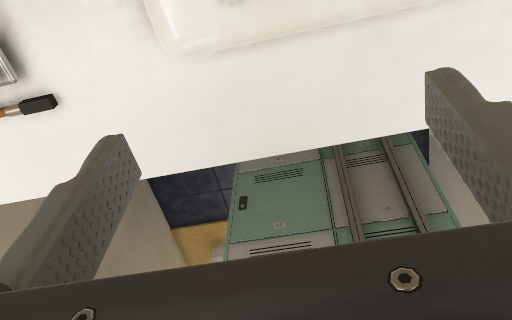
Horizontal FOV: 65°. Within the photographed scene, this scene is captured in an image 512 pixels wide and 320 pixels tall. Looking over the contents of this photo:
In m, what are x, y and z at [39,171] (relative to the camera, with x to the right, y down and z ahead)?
(-0.445, 0.024, 0.833)

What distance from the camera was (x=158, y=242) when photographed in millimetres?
1916

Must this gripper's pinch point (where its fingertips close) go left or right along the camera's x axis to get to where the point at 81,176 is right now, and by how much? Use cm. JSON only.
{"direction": "left", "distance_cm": 6.2}

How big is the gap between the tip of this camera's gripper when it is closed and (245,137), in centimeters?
61.8

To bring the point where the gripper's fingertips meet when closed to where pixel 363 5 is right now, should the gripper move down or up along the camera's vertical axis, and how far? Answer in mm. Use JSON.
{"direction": "up", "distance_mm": 196}

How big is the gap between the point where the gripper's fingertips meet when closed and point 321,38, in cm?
54.9

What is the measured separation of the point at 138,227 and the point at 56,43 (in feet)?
3.889

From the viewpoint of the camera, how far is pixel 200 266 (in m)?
0.069

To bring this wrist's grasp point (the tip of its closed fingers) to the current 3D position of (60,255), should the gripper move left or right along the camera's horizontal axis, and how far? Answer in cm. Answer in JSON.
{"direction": "left", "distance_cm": 5.7}

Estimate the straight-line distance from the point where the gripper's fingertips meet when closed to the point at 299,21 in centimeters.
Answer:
45.0

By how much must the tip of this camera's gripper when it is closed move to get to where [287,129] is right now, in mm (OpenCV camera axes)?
(53, -44, 604)

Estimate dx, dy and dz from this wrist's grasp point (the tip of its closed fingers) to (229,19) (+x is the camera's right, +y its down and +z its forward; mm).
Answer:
(-42, -181, 407)

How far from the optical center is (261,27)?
0.567 meters

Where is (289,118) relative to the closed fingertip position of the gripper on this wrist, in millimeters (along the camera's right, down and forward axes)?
(56, -64, 591)

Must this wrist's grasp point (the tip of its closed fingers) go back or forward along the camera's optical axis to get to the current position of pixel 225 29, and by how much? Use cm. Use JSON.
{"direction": "forward", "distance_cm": 41.6}

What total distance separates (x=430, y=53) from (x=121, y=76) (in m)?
0.524

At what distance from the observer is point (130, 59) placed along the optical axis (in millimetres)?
691

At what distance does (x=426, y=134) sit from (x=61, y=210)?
1797 millimetres

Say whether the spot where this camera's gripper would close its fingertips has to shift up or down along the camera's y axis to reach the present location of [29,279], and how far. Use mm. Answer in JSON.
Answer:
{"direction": "down", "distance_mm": 41}

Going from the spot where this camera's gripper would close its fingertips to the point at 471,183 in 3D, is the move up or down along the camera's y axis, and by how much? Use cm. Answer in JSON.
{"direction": "down", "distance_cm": 1.9}
